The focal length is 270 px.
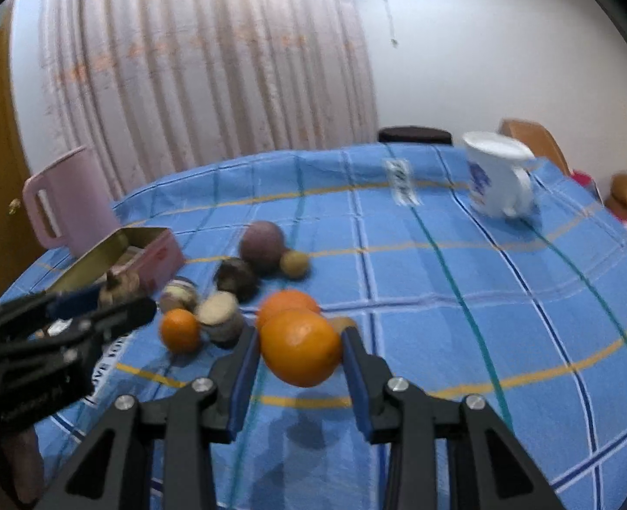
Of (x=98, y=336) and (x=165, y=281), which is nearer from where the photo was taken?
(x=98, y=336)

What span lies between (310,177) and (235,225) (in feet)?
0.45

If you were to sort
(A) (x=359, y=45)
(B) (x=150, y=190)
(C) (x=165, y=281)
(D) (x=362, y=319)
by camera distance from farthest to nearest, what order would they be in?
(A) (x=359, y=45) > (B) (x=150, y=190) > (C) (x=165, y=281) > (D) (x=362, y=319)

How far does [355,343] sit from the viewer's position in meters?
0.10

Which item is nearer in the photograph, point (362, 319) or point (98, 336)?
point (98, 336)

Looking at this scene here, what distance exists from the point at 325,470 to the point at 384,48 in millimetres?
2782

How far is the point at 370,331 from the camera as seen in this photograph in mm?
179

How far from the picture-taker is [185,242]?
0.34 meters

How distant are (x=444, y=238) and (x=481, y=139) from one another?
0.561ft

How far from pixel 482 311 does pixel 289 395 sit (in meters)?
0.15

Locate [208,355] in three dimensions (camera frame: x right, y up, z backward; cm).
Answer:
(-8.0, -7.6, -18.0)

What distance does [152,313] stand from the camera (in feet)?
0.44

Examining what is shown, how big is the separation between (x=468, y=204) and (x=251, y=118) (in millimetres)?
1340

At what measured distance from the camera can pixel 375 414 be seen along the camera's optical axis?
6.8 cm

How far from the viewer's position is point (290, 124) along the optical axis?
1.57m

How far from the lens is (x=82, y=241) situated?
389 millimetres

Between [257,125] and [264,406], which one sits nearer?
[264,406]

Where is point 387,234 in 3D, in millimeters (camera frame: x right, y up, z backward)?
(81, 23, -285)

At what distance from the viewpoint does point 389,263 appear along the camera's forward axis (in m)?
0.24

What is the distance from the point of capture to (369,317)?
0.19 m

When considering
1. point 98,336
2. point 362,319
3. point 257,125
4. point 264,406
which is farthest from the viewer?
point 257,125

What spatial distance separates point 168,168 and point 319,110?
1.22 meters

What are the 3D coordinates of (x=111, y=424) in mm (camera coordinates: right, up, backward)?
(-57, -47, -47)
